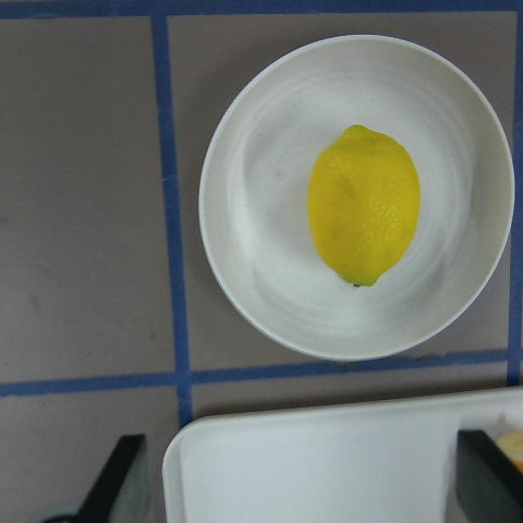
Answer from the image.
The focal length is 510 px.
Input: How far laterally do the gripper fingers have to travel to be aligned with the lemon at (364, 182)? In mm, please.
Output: right by 43 millimetres
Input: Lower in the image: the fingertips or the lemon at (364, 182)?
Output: the fingertips
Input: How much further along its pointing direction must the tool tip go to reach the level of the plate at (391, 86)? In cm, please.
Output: 17.7 centimetres
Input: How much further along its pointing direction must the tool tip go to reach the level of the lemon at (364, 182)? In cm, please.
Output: 12.1 centimetres
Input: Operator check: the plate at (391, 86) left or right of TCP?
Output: right
